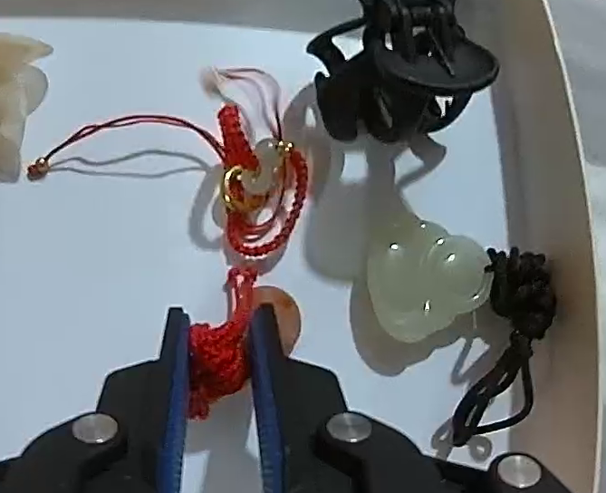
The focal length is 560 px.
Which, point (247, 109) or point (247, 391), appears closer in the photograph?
point (247, 391)

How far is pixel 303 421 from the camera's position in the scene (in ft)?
0.28

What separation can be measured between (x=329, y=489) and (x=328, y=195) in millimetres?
93

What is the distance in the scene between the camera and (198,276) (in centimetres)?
14.4

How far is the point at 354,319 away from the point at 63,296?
0.08 meters

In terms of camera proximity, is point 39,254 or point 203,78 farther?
point 203,78

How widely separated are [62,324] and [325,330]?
68mm

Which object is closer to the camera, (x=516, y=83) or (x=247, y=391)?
(x=247, y=391)

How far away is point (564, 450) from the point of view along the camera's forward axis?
119 mm

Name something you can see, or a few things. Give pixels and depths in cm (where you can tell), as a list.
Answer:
- gold bead (235, 188): 14.6 cm
- red knotted cord (216, 352)
- white tray (557, 160): 13.9 cm
- jade pendant (425, 274): 14.4 cm

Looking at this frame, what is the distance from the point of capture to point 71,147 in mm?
149

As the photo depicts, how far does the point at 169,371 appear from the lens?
9.6 centimetres

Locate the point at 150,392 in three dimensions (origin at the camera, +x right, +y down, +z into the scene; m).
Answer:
(-0.025, 0.025, 0.089)

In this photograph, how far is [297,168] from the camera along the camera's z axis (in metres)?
0.14

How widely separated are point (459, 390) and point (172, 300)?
0.08 meters

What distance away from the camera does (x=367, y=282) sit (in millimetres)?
147

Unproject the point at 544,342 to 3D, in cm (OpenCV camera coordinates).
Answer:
(6.4, 2.6, 13.7)

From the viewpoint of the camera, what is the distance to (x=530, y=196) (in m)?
0.15
